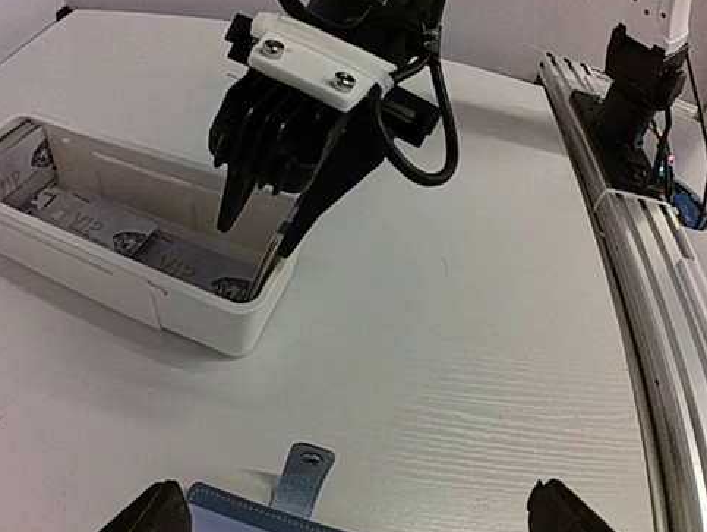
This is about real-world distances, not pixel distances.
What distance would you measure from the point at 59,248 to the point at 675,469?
423mm

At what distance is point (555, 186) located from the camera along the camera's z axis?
469 mm

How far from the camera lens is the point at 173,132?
17.04 inches

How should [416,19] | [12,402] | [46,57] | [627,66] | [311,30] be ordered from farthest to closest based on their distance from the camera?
[46,57] > [627,66] > [12,402] > [416,19] > [311,30]

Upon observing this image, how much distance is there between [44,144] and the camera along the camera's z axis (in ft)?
1.10

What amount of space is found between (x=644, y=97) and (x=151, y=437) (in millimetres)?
540

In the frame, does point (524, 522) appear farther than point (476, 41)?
No

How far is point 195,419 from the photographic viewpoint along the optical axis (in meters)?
0.26

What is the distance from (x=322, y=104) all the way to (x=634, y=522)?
0.30 metres

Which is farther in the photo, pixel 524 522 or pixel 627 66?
pixel 627 66

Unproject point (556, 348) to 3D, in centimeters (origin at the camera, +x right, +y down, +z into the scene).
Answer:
(14.6, 5.9, 33.7)

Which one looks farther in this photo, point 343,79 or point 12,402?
point 12,402

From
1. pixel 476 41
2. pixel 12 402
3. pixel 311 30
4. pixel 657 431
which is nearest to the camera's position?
pixel 311 30

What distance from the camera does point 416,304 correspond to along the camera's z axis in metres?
0.34

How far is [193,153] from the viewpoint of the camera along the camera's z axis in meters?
0.42

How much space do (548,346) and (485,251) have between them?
9.4 centimetres

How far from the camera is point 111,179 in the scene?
1.111 ft

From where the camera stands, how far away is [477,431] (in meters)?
0.28

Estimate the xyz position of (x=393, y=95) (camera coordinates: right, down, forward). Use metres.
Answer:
(0.017, -0.074, 0.211)

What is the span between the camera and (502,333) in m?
0.34

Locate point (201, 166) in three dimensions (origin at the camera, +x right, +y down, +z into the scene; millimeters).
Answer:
(-99, -64, 309)

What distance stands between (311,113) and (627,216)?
412mm

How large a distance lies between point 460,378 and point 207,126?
0.32 metres
